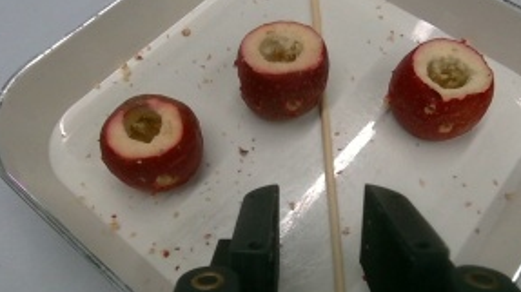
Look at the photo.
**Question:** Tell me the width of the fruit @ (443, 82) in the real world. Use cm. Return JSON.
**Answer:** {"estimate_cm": 3.1}

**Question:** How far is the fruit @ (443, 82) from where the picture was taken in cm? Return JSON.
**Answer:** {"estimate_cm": 12.2}

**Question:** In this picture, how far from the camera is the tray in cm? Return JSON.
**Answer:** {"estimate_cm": 12.5}

